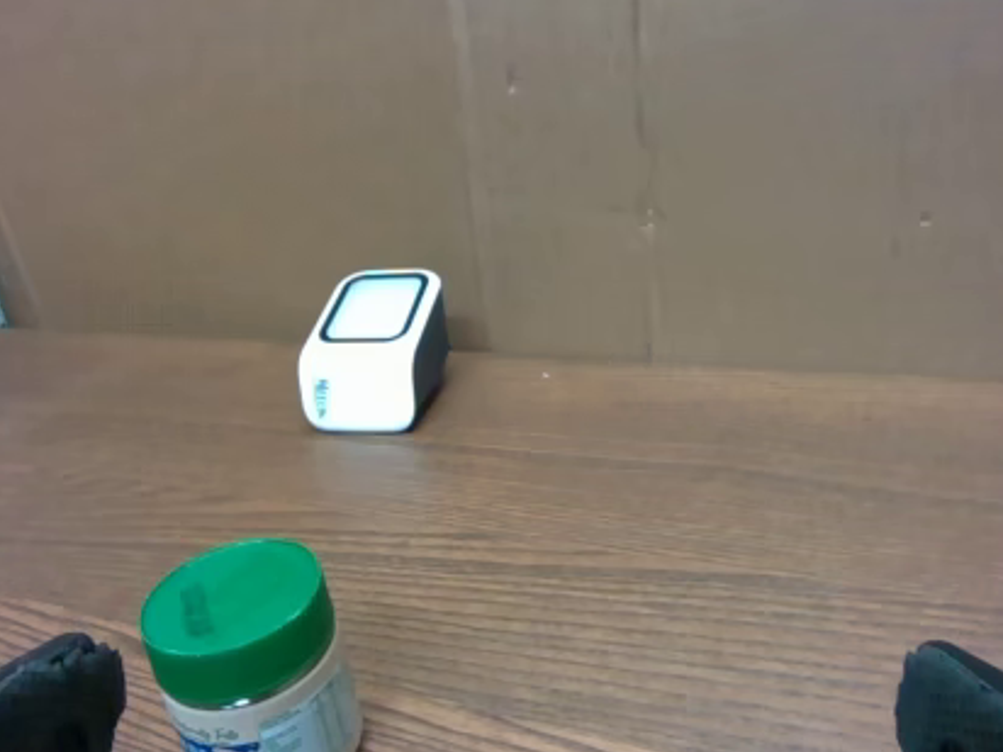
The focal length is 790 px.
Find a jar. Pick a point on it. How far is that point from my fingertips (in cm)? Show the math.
Where the fingertips would meet: at (522, 678), depth ≈ 9.5 cm
Jar: at (242, 633), depth ≈ 26.5 cm
Forward = object depth - fingertip depth = 26.5 - 9.5 = 17.0 cm
Right of the fingertips ≈ -9.5 cm
Down from the fingertips ≈ 4.8 cm
Total distance = sqrt(forward^2 + right^2 + down^2) = sqrt(17.0^2 + (-9.5)^2 + 4.8^2) = 20.1 cm
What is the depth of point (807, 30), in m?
0.51
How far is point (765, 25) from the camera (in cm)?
51.7
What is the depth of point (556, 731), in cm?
31.9
